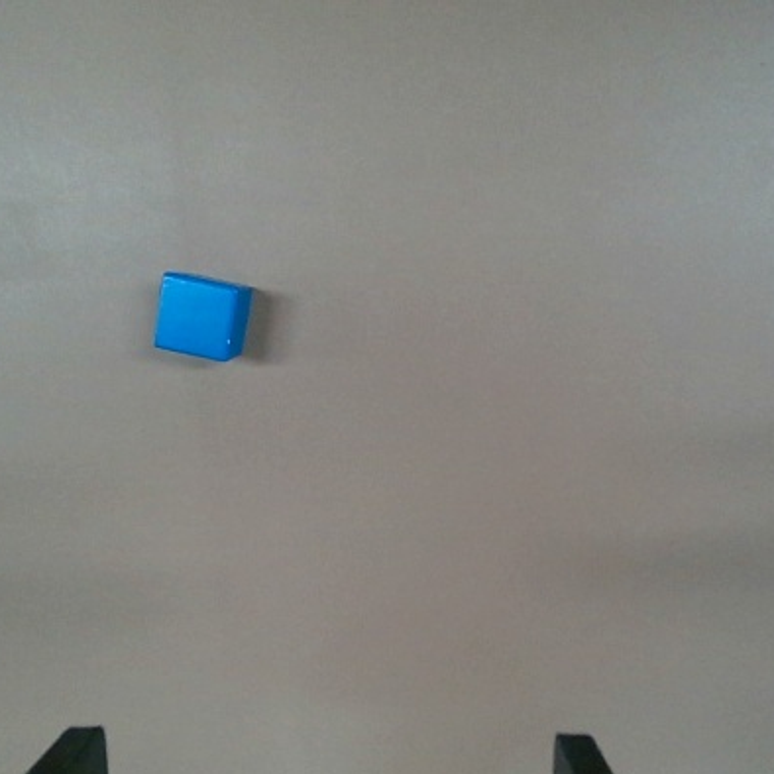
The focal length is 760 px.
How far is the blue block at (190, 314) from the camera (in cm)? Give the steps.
Real size ≈ 5.8 cm
Endpoints: (158, 308), (247, 326)
Size in pixels = sqrt((247 - 158)^2 + (326 - 308)^2) = 91 px
Depth = focal length * real size / size in pixels = 760 * 5.8 / 91 = 48.4 cm
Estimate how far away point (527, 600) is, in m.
0.580
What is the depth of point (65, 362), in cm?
55.1
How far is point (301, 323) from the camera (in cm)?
53.6
